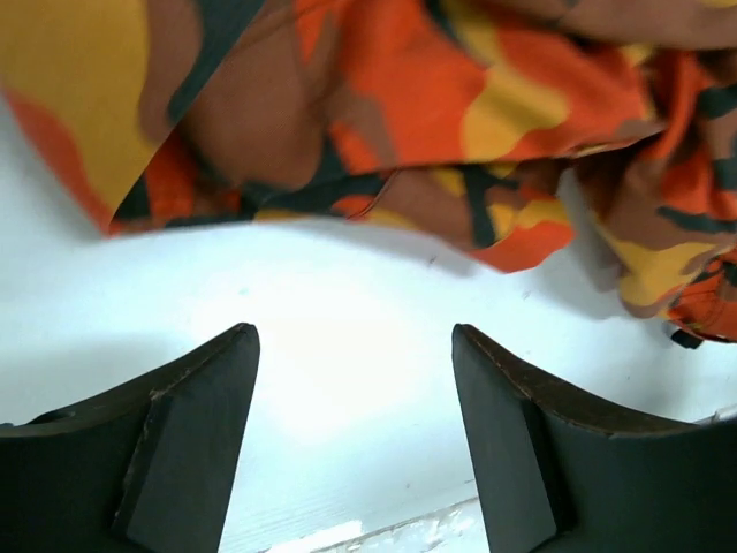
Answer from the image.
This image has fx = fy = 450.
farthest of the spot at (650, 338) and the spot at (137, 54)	The spot at (650, 338).
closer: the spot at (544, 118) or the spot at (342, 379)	The spot at (544, 118).
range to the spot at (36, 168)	16.4 centimetres.
